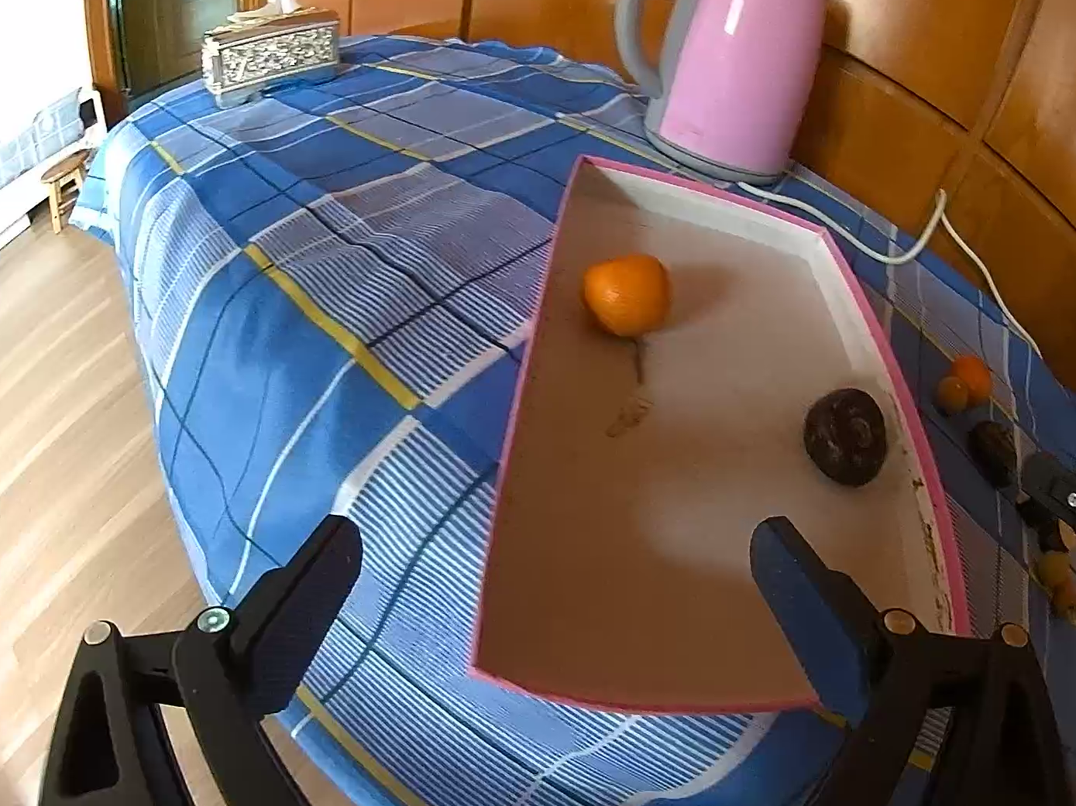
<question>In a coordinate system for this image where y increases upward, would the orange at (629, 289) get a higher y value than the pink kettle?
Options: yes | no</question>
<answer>no</answer>
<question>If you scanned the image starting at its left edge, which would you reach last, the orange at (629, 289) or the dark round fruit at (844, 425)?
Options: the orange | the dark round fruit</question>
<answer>the dark round fruit</answer>
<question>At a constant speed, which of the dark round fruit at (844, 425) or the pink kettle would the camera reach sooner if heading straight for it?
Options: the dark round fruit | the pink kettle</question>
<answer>the dark round fruit</answer>
